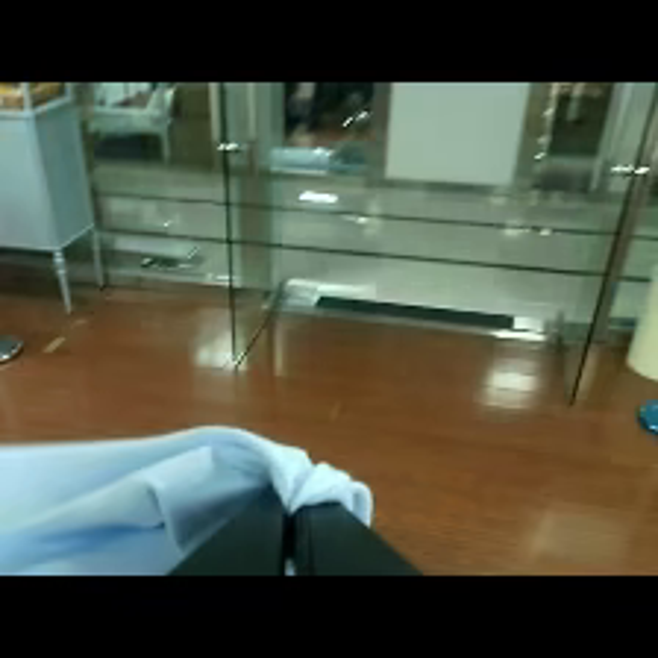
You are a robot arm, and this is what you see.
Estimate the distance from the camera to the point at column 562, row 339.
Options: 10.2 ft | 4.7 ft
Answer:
4.7 ft
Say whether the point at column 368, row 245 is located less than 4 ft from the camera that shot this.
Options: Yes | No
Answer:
No
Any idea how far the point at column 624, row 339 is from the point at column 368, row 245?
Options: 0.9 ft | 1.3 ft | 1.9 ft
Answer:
1.9 ft
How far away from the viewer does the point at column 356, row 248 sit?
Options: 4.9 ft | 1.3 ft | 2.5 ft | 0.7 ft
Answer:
4.9 ft
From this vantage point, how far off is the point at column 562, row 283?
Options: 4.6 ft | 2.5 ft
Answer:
4.6 ft
